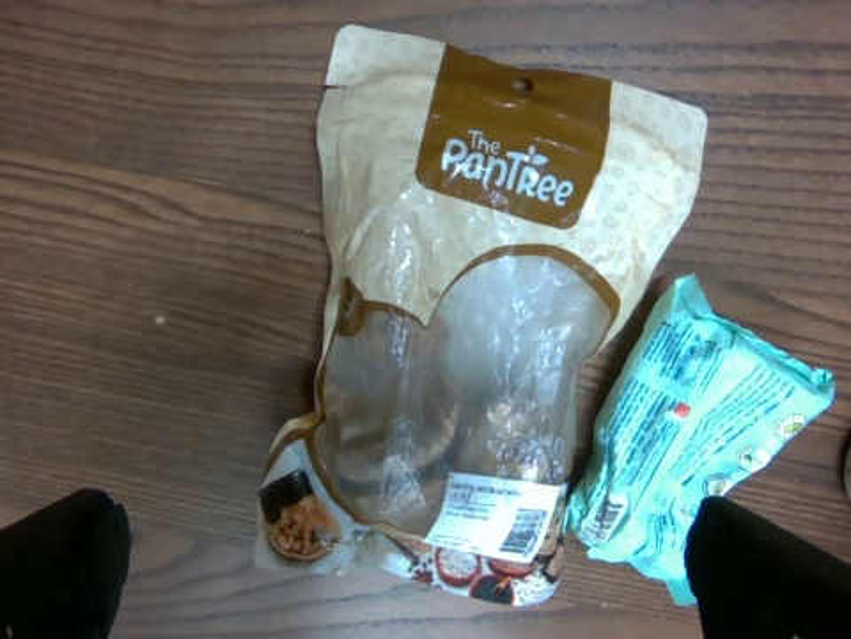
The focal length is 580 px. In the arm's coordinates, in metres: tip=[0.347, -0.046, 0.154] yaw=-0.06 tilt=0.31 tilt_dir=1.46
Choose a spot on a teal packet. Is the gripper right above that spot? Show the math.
Teal packet: pixel (699, 435)
Where the gripper would land: (391, 363)
Gap right in the picture: about 0.124 m
Gap up in the picture: about -0.031 m
Picture right, in the arm's axes = (cos(yaw), sin(yaw)) = (cos(-0.06), sin(-0.06)) = (0.998, -0.060)
Picture up, in the arm's axes = (-sin(yaw), cos(yaw)) = (0.060, 0.998)
Move = gap right * picture right + gap up * picture up = 0.124 * (0.998, -0.060) + (-0.031) * (0.060, 0.998) = (0.122, -0.038) m
New position = tip + move = (0.347, -0.046) + (0.122, -0.038) = (0.469, -0.084) m
Length of the move = sqrt(0.122^2 + (-0.038)^2) = 0.128 m
Lined up (within 0.02 m)? 0.128 >= 0.02, so no
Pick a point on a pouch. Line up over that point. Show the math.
Pouch: pixel (486, 320)
Where the gripper would land: (391, 363)
Gap right in the picture: about 0.037 m
Gap up in the picture: about 0.015 m
Picture right, in the arm's axes = (cos(yaw), sin(yaw)) = (cos(-0.06), sin(-0.06)) = (0.998, -0.060)
Picture up, in the arm's axes = (-sin(yaw), cos(yaw)) = (0.060, 0.998)
Move = gap right * picture right + gap up * picture up = 0.037 * (0.998, -0.060) + 0.015 * (0.060, 0.998) = (0.038, 0.013) m
New position = tip + move = (0.347, -0.046) + (0.038, 0.013) = (0.385, -0.033) m
Length of the move = sqrt(0.038^2 + 0.013^2) = 0.040 m
Lined up before moving (within 0.02 m)? 0.040 >= 0.02, so no
